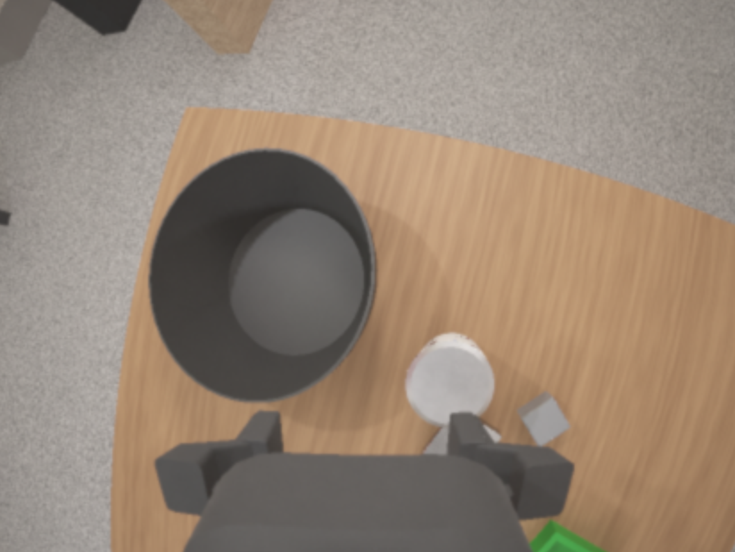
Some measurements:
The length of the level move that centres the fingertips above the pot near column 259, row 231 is 16.2 centimetres.
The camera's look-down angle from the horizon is 77°.
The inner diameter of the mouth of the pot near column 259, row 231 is 22.0 centimetres.
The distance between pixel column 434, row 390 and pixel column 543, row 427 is 14.3 centimetres.
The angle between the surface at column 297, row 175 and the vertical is 15°.
